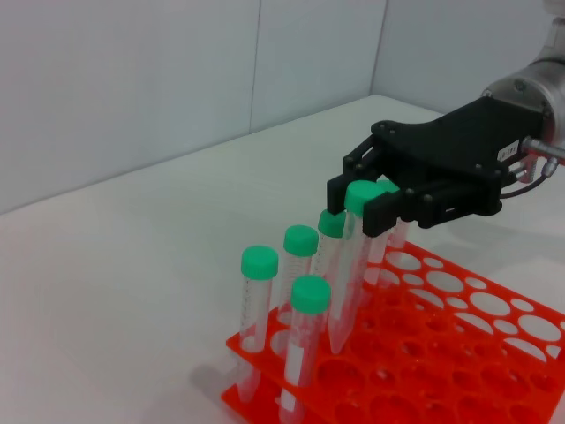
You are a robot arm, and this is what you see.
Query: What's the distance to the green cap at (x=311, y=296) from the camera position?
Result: 27.8 centimetres
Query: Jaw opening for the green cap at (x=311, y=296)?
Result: 2.0 centimetres
